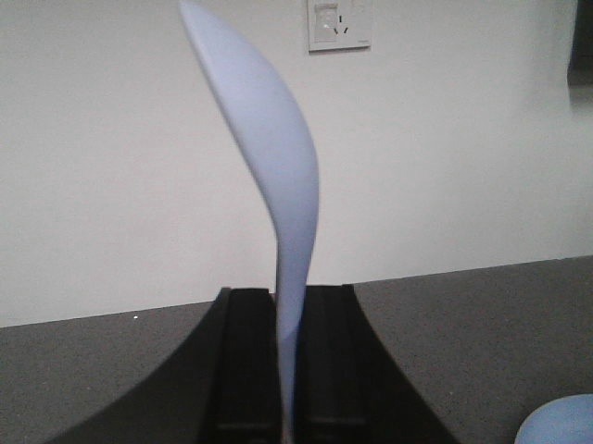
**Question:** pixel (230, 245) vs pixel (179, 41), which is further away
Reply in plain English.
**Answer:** It's pixel (230, 245).

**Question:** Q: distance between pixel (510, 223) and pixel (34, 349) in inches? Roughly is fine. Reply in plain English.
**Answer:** Roughly 29 inches in a straight line.

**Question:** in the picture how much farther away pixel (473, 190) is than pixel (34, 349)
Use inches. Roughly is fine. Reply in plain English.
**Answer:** Pixel (473, 190) is 4 inches farther back.

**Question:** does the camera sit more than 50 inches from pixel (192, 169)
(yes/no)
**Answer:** no

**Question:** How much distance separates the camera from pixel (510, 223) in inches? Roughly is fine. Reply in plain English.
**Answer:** 29 inches.

